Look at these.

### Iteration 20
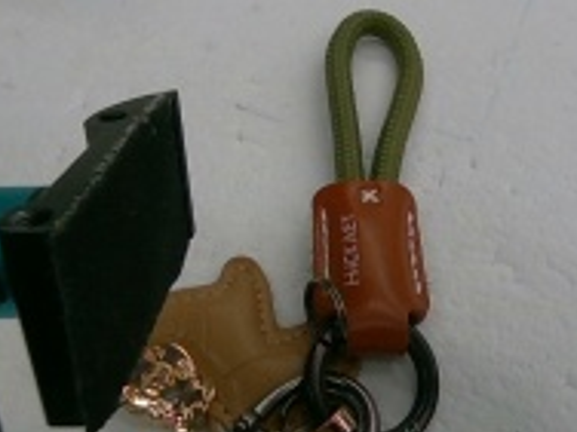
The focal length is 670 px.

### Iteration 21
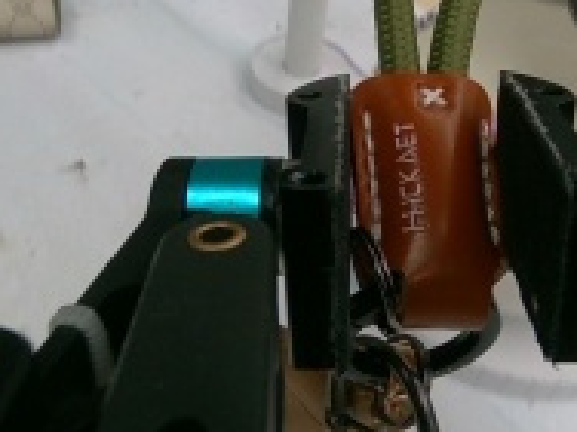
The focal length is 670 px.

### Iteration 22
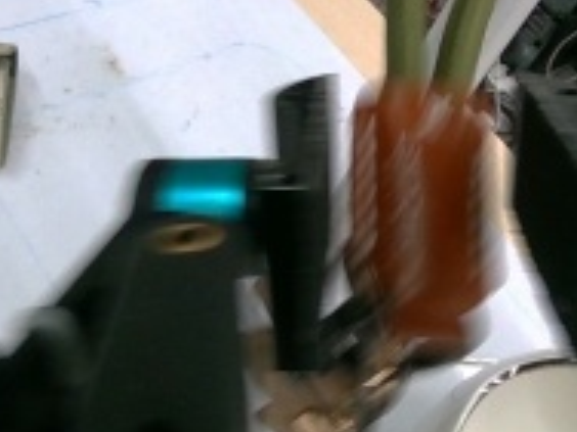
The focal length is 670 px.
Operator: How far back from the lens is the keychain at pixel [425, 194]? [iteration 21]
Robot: roughly 0.101m
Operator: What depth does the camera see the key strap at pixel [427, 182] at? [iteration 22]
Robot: roughly 0.099m
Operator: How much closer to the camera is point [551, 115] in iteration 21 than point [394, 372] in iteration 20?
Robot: 0.048m
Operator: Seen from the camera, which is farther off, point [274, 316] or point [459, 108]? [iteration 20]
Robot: point [459, 108]
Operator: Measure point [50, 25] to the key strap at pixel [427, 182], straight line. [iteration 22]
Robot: roughly 0.305m
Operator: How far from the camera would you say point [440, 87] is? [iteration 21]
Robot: roughly 0.101m
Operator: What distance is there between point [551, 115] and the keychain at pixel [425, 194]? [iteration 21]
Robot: roughly 0.022m
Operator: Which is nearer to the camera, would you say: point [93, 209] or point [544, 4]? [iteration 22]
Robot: point [93, 209]
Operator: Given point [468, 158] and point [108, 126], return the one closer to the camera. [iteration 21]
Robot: point [468, 158]
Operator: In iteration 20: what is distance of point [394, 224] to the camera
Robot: roughly 0.147m
